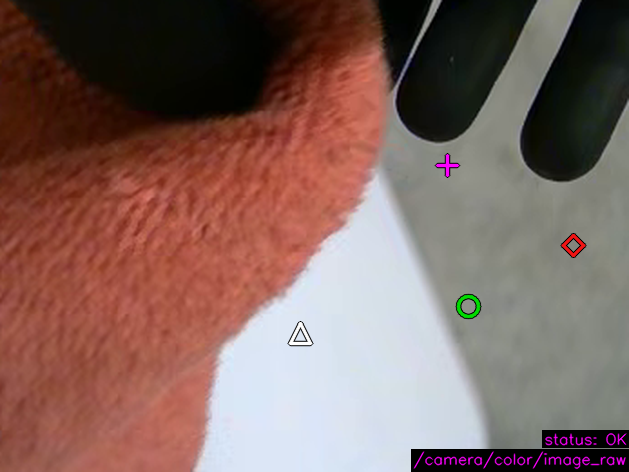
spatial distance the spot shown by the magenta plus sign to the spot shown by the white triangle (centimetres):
24
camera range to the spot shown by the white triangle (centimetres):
43
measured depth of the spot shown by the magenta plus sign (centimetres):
60
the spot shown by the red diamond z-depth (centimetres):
58
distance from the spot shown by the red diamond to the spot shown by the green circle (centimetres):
11
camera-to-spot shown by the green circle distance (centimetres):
63
